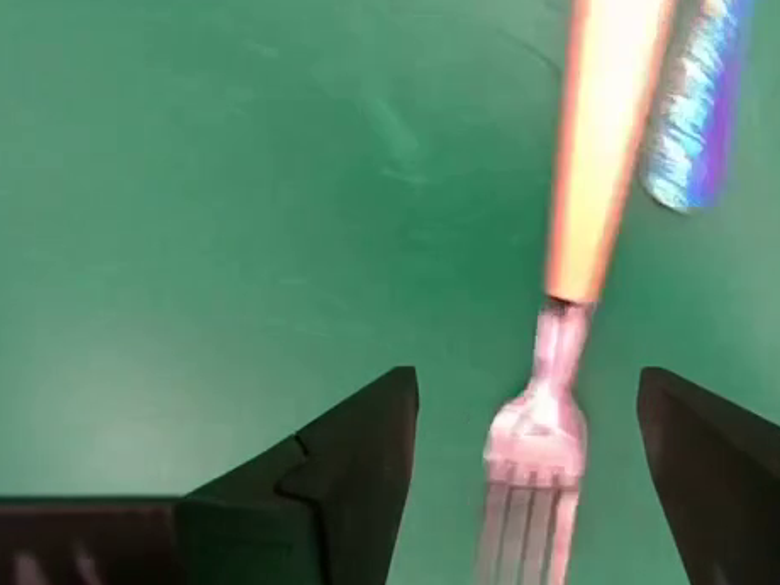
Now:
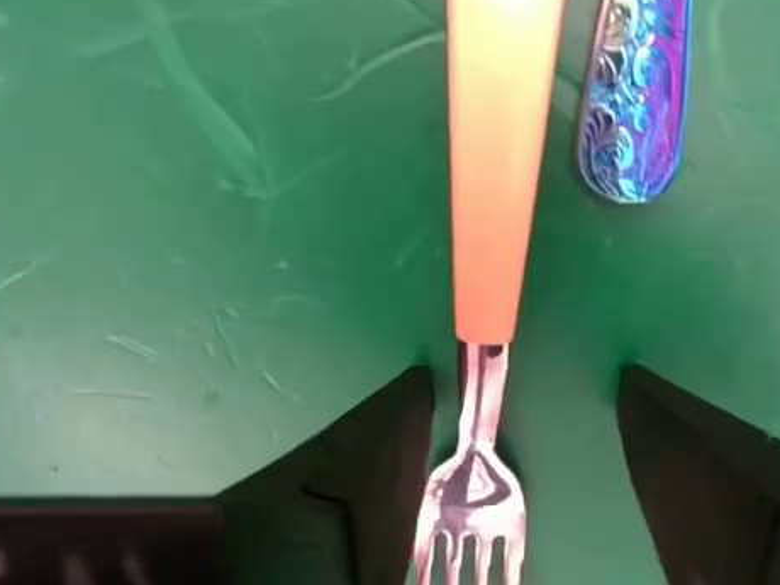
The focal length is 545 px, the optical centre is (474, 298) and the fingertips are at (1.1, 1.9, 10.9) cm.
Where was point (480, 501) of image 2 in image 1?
[546, 434]
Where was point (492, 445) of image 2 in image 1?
[566, 386]
